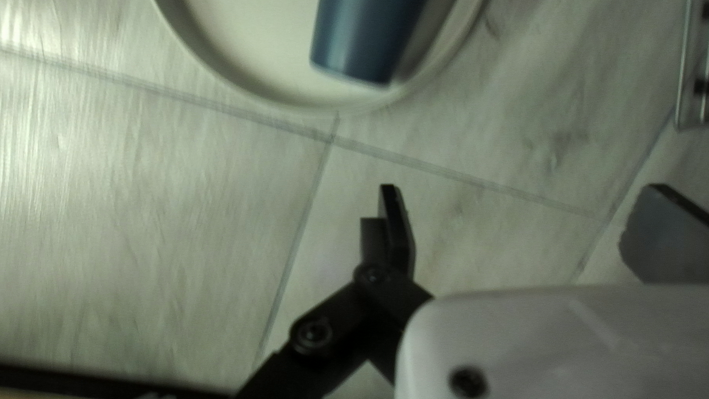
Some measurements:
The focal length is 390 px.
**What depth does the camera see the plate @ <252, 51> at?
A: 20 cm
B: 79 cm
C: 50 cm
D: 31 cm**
D

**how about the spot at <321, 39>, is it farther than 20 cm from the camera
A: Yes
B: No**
A

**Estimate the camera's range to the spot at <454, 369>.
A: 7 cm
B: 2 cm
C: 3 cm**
A

